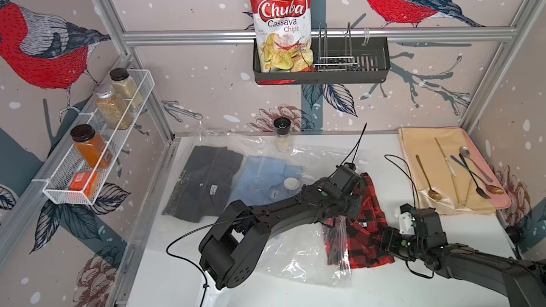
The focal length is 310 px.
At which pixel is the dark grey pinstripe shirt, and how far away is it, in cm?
(203, 187), 103.2 cm
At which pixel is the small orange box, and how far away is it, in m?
(79, 182), 0.681 m
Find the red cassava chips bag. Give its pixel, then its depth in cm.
(282, 10), 83.0 cm
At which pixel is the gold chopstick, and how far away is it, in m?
(450, 165), 1.123 m
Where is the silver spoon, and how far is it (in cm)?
(464, 152), 115.4 cm
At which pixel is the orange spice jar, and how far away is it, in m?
(90, 144), 0.669 m
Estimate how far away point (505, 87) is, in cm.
103.1
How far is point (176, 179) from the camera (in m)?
1.085
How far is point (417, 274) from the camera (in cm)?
76.9
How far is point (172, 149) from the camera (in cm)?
123.0
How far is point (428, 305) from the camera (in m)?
0.830
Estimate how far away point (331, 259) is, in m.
0.876
